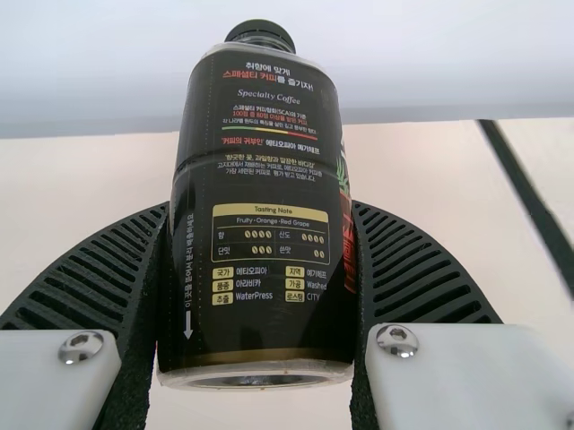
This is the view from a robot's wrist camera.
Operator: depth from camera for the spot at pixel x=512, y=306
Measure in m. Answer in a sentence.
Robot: The distance from the camera to the spot at pixel x=512, y=306 is 0.233m.
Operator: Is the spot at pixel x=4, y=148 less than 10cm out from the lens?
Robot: No
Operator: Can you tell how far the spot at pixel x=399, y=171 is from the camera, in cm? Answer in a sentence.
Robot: Along the camera's viewing axis, the spot at pixel x=399, y=171 is 30.9cm out.
